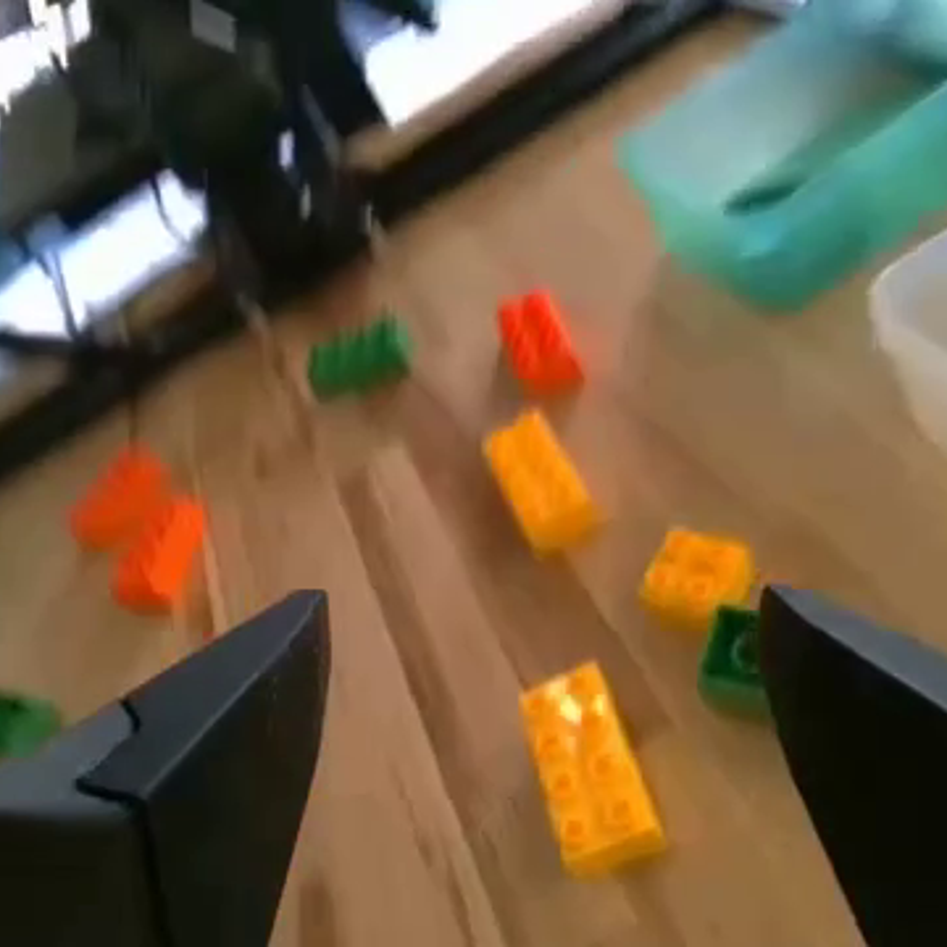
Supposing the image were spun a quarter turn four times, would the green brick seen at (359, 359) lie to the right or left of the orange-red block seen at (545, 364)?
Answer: left
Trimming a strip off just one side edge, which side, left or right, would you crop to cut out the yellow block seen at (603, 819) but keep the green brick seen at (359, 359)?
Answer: right
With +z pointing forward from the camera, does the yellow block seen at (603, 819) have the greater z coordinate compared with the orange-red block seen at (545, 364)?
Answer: no
